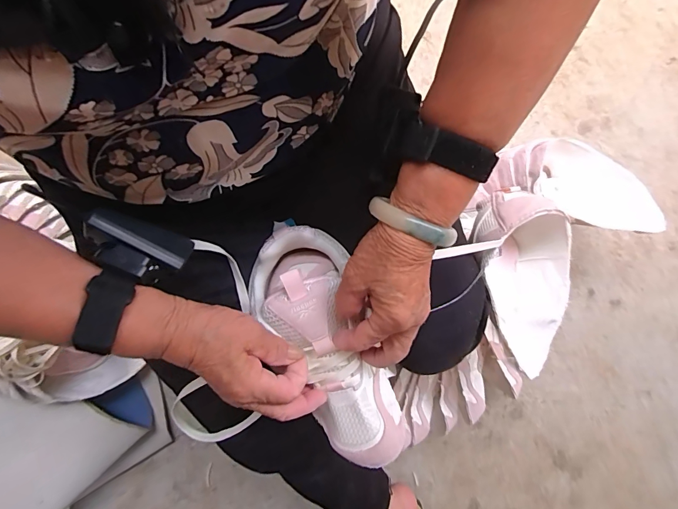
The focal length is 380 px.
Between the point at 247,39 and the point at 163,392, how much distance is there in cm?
66.4

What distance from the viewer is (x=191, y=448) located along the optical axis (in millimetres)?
682

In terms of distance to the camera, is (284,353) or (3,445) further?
(3,445)

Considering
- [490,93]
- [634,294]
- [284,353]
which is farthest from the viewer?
[634,294]

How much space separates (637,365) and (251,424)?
2.362ft

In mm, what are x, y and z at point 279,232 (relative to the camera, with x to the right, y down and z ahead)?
(-56, -21, 358)

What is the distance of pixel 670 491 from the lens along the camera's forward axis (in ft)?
2.180

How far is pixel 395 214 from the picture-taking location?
10.29 inches

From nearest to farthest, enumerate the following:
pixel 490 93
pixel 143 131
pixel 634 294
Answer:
pixel 490 93 < pixel 143 131 < pixel 634 294

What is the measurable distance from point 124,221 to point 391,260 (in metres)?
0.189

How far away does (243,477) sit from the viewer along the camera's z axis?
66.6 cm

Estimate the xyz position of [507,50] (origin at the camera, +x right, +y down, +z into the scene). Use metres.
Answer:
(0.090, -0.109, 0.205)

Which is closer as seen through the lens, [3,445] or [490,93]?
[490,93]

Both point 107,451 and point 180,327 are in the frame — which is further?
point 107,451

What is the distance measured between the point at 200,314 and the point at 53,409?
562 millimetres

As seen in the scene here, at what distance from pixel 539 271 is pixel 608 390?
15.34 inches

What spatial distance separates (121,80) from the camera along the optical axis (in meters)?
0.192

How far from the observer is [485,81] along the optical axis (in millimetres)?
214

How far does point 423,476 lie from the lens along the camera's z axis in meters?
0.667

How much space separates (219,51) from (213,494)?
2.336ft

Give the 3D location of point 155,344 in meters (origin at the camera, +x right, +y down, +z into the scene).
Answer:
(-0.127, 0.062, 0.263)

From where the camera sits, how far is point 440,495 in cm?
66.1

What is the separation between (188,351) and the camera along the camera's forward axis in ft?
0.884
